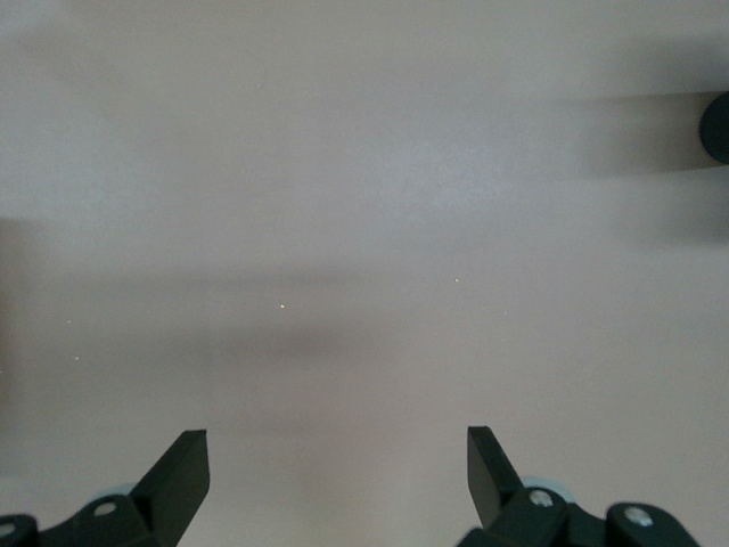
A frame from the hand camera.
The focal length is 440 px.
distance camera to the spot at pixel x=172, y=83 (m): 0.587
the spot at pixel x=340, y=271 distance from viewpoint (m): 0.615
the spot at pixel x=92, y=359 depth value (m): 0.640
the spot at pixel x=424, y=467 range from camera (m): 0.649
sensor-to-spot at pixel x=355, y=294 distance (m): 0.619
the spot at pixel x=702, y=486 camera distance (m): 0.642
the spot at pixel x=226, y=285 depth (m): 0.621
d(the spot at pixel x=355, y=294, the spot at pixel x=702, y=486) (m): 0.581
